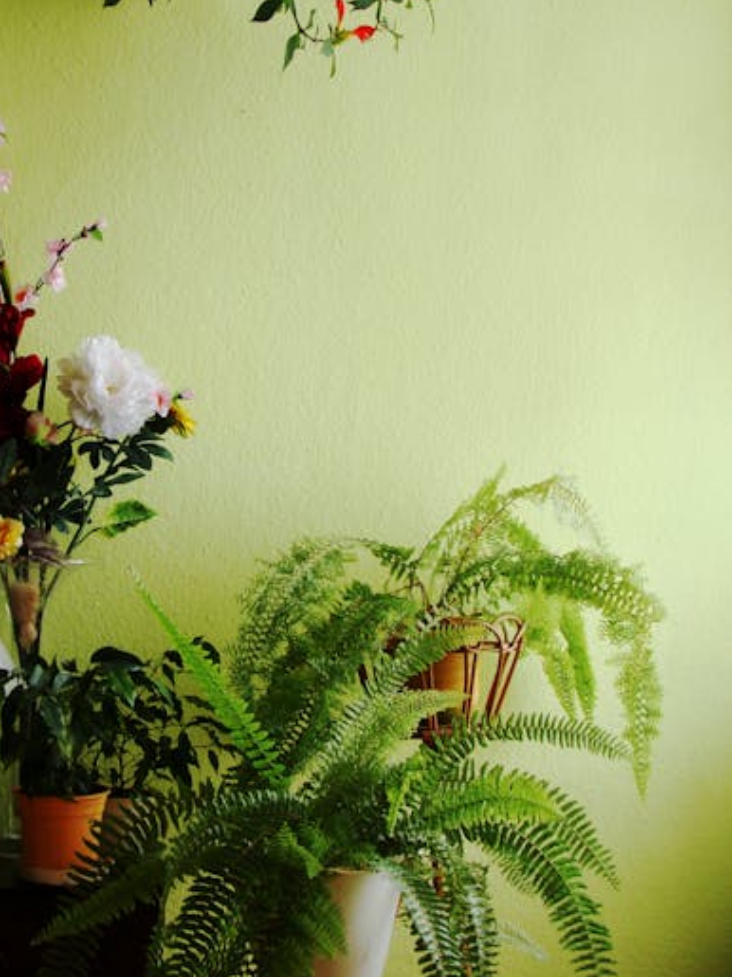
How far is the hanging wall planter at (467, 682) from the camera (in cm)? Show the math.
Opposite edges: (417, 729), (521, 654)
Actual span ≈ 20.3 cm
Apparent span = sqrt((521 - 417)^2 + (729 - 654)^2) = 128 px
Focal length ≈ 1550 px
Distance = focal length * actual span / apparent span = 1550 * 20.3 / 128 = 245.8 cm
